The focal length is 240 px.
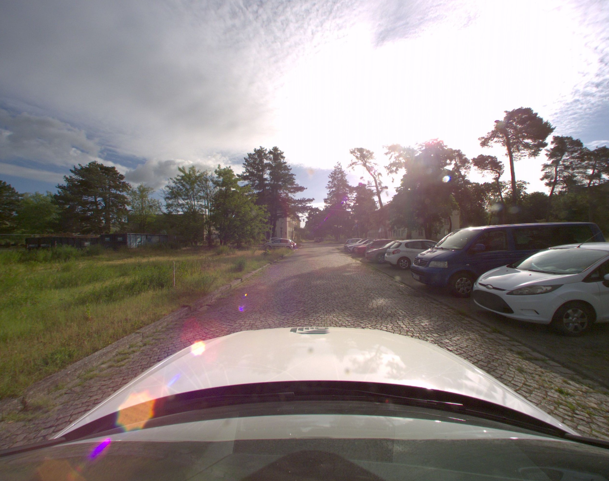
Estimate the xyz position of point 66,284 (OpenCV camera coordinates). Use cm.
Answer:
(-715, 130, 717)

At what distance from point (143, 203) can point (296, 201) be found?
34.9 meters

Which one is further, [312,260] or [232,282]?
[312,260]

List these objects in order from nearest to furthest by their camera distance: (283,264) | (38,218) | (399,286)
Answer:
1. (399,286)
2. (283,264)
3. (38,218)

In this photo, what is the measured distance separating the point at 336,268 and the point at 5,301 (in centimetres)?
1040

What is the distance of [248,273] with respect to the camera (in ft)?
34.0

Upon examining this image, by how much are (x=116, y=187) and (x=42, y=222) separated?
57.8 feet

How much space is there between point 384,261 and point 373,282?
6954mm

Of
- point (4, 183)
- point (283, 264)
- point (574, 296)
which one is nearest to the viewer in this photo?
point (574, 296)

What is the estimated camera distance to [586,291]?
3.87 metres

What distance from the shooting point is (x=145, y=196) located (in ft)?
175

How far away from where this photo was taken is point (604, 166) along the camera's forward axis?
1563 inches

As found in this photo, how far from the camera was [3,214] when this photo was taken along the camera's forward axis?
55513mm

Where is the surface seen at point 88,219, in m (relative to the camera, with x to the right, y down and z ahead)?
(-43.22, -4.25, 47.39)

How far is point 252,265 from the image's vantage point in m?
11.7

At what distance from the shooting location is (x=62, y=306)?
4936 mm

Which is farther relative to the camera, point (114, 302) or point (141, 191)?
point (141, 191)

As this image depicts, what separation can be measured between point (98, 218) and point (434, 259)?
62096 mm

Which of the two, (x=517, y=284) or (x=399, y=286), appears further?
(x=399, y=286)

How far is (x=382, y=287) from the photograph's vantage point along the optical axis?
24.4 feet

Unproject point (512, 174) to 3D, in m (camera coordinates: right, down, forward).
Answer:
(26.56, -8.25, 29.66)

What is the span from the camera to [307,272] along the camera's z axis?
10.4 m

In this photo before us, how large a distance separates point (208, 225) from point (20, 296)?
80.0 ft
